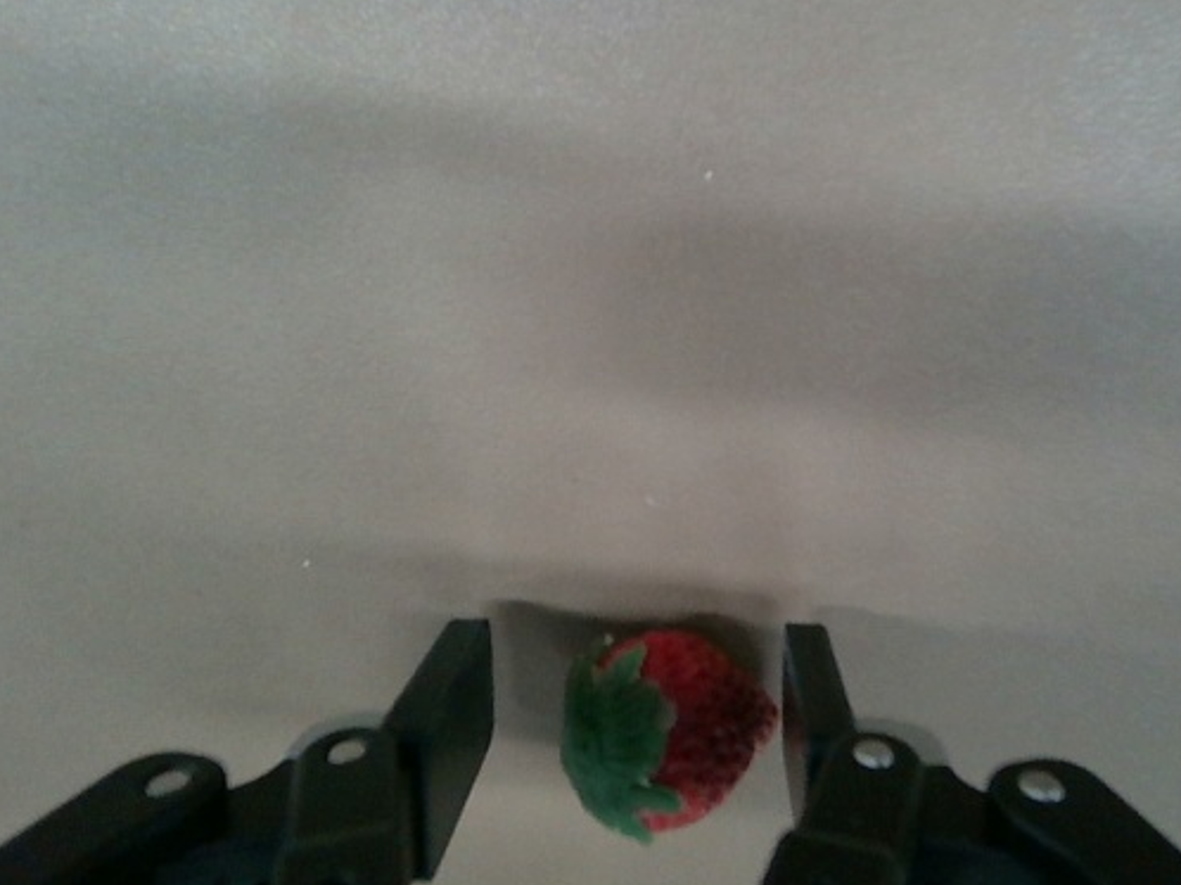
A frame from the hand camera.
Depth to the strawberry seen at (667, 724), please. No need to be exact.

The camera is 6 in from the strawberry seen at (667, 724).

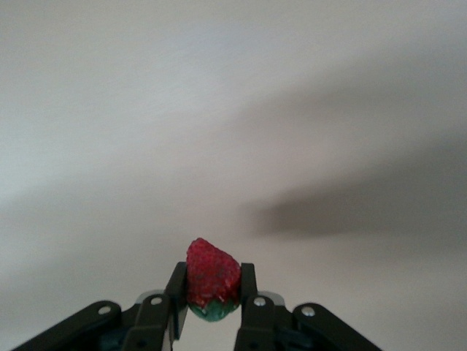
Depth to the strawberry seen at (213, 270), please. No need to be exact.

The camera is 5 in from the strawberry seen at (213, 270).

